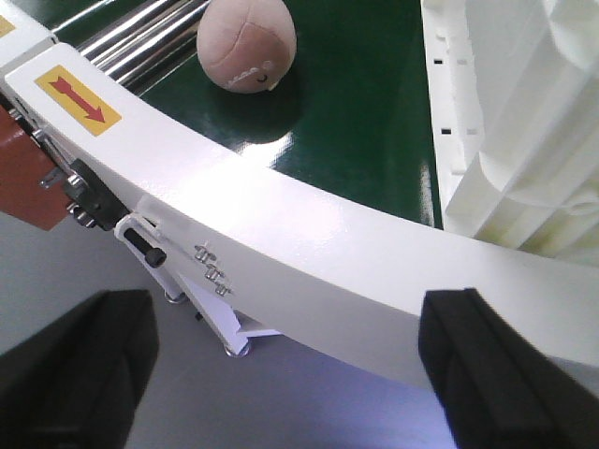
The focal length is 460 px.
Relative to the camera, the steel rollers at x=141, y=28 sit at a depth of 18.8 inches.
In terms of distance to the camera, between the point at x=285, y=414 and the point at x=121, y=97 the larger belongs to the point at x=285, y=414.
The scene depth at the point at x=29, y=55 is 16.1 inches.
The distance between the lens and the point at x=91, y=382 is 3.3 inches.
The distance from the camera to the point at x=314, y=286 is 12.1 inches.
The direct distance between the steel rollers at x=141, y=28 and the point at x=29, y=55 works out to 4.5 inches.
